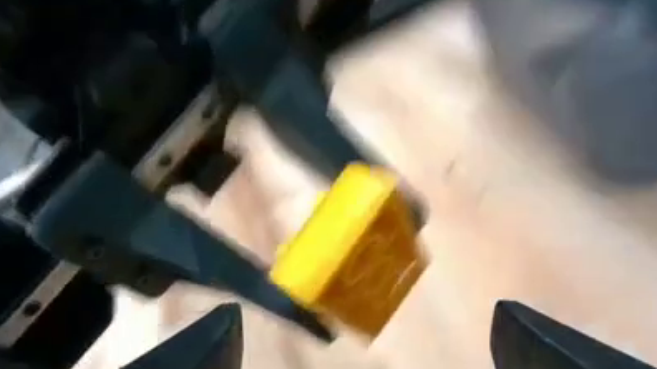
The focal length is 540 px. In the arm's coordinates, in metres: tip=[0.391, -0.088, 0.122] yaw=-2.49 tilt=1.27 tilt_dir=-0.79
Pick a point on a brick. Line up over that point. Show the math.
Brick: pixel (352, 250)
Spot straight below the gripper: below the image
Gap right in the image ≈ 0.000 m
Gap up in the image ≈ 0.011 m
Image right, in the arm's axes = (cos(yaw), sin(yaw)) = (cos(-2.49), sin(-2.49)) = (-0.795, -0.606)
Image up, in the arm's axes = (-sin(yaw), cos(yaw)) = (0.606, -0.795)
Move = gap right × image right + gap up × image up = 0.000 × (-0.795, -0.606) + 0.011 × (0.606, -0.795) = (0.007, -0.009) m
New position = tip + move = (0.391, -0.088) + (0.007, -0.009) = (0.398, -0.097) m
Length of the move = √(0.007² + (-0.009)²) = 0.011 m
Lined up before the move (within 0.02 m)? 0.011 < 0.02, so yes
